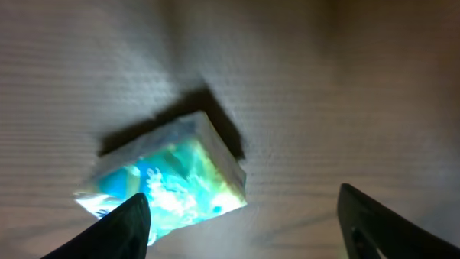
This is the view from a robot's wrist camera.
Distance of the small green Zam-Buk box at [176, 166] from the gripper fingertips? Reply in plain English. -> The small green Zam-Buk box is 3.8 cm away.
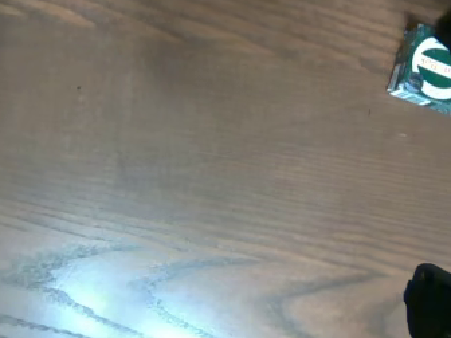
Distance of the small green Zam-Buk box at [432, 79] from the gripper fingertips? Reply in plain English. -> The small green Zam-Buk box is 36.3 cm away.
